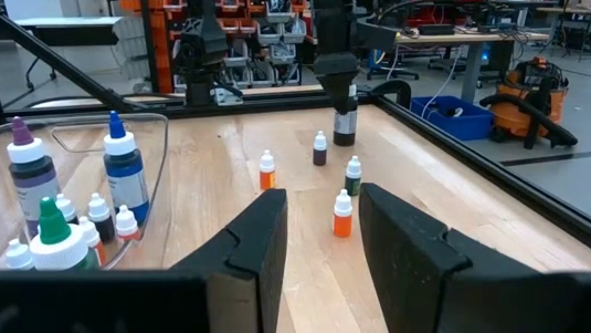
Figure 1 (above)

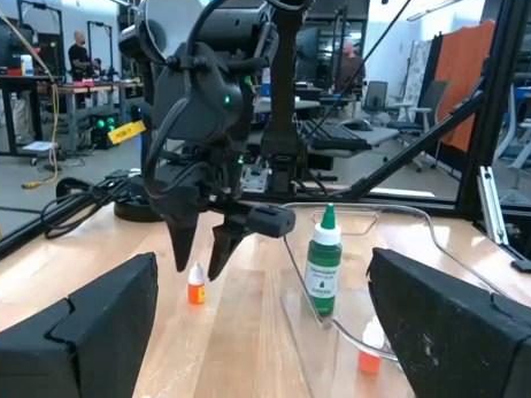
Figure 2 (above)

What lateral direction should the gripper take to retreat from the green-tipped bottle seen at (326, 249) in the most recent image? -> left
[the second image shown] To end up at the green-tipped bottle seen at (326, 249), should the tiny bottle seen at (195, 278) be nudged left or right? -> right
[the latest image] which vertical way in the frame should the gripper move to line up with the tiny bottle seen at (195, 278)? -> down
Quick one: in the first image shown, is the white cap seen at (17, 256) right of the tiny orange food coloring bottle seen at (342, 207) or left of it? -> left
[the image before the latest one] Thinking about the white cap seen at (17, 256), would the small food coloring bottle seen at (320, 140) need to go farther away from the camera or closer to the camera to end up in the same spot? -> closer
